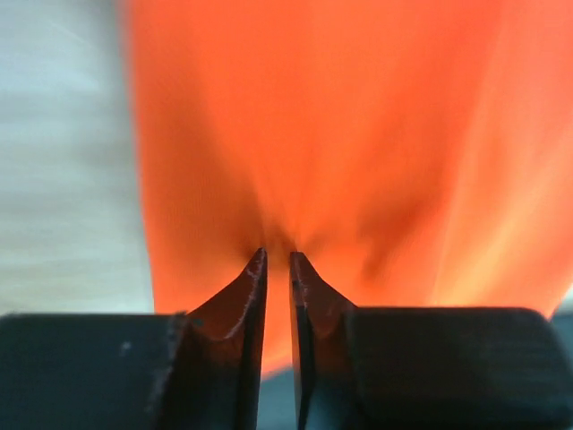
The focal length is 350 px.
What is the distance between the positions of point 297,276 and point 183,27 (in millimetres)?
85

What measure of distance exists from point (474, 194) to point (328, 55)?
96 millimetres

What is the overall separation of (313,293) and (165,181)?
71 millimetres

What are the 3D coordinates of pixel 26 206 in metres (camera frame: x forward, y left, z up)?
(0.125, 0.094, 0.004)

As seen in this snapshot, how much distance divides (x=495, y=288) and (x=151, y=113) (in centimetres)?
20.4

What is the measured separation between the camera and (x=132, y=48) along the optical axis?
0.347 feet

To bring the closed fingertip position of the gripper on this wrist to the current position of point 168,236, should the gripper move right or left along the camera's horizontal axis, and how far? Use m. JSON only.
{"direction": "left", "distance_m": 0.045}

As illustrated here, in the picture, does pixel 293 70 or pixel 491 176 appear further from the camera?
pixel 491 176

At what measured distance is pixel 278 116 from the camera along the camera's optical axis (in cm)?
12.5

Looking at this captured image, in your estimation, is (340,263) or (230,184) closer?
(230,184)

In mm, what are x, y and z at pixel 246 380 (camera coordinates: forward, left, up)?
(71, 8, -33)

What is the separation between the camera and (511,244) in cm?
18.6

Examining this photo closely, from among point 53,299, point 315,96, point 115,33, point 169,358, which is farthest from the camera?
point 53,299

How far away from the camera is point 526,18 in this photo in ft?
0.40

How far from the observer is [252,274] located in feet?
0.38

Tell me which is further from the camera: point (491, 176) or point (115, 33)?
point (491, 176)

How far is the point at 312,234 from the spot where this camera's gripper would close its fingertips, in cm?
1.9

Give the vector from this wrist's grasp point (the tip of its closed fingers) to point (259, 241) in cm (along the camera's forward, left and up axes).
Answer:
(0.3, 0.9, 0.8)

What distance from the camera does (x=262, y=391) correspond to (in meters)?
0.20

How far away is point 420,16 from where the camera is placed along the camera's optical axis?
11.6 centimetres

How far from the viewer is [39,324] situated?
0.03 metres

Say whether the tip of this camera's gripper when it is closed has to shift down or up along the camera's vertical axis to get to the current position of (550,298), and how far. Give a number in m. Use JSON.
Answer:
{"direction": "down", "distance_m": 0.031}

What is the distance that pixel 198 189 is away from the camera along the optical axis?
5.30 inches

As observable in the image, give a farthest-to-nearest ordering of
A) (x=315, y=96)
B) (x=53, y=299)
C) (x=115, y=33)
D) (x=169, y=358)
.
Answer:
(x=53, y=299)
(x=315, y=96)
(x=115, y=33)
(x=169, y=358)

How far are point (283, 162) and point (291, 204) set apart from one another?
1.9cm

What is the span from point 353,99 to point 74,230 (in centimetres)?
11.6

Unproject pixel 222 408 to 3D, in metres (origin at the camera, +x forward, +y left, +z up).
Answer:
(0.058, 0.011, -0.032)
